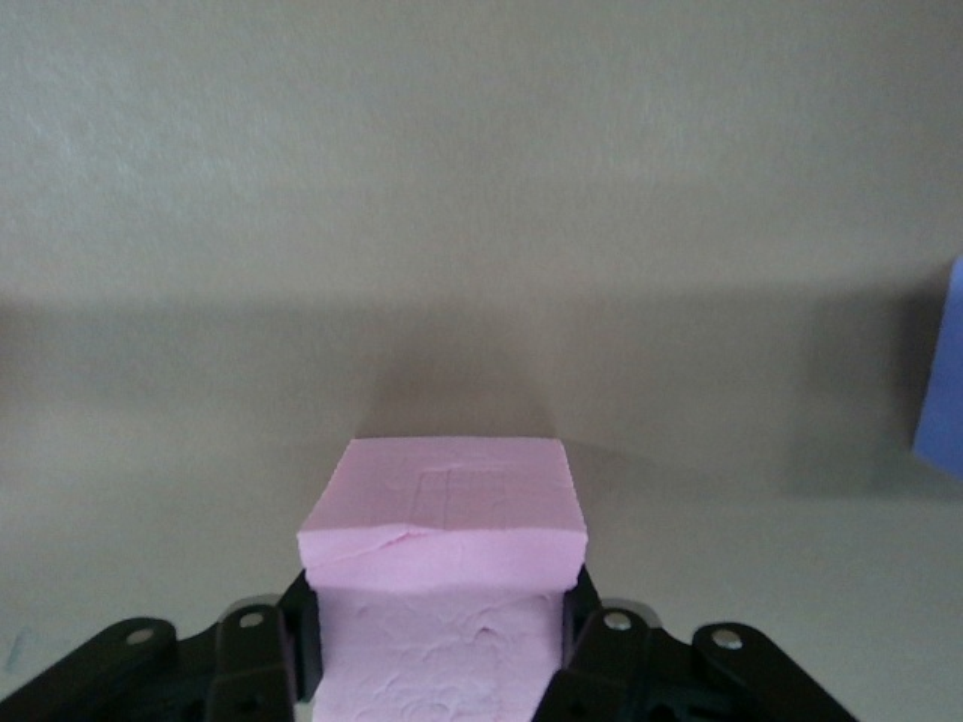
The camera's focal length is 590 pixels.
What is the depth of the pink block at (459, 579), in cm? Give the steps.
True size ≈ 5.8 cm
Endpoints: (309, 579), (575, 579)
Size in the image = 575 - 309 = 266 px
Distance from the camera = focal length * true size / size in the image = 590 * 5.8 / 266 = 12.9 cm
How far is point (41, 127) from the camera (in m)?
0.158
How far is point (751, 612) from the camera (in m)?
0.188
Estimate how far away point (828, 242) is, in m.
0.162
